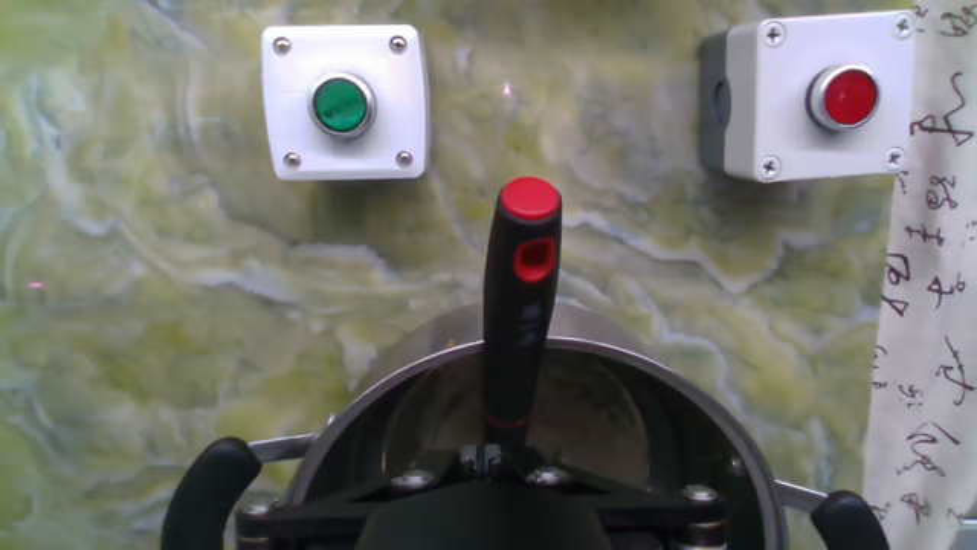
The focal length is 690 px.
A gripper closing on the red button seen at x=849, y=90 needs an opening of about 2.4 centimetres.
